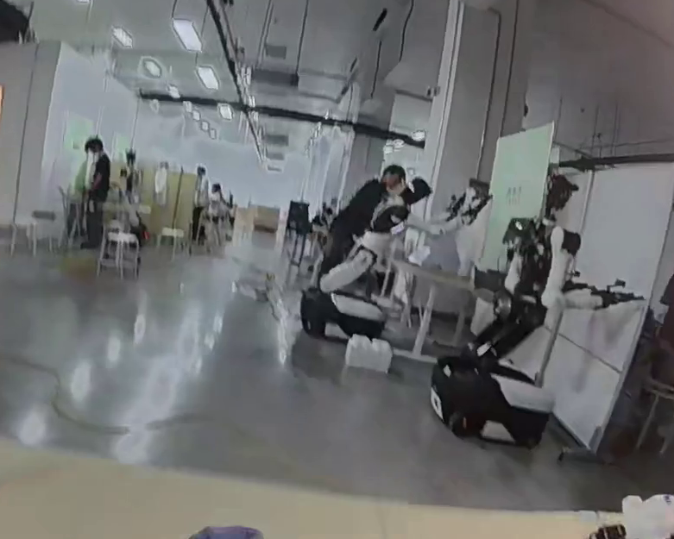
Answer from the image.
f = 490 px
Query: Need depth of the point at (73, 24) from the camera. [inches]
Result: 239.5
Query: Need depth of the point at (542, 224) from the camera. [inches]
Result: 103.4
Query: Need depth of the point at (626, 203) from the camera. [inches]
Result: 112.4
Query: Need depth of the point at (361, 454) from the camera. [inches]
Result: 83.1
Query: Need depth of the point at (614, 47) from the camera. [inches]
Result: 256.4
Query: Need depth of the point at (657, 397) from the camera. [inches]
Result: 128.7
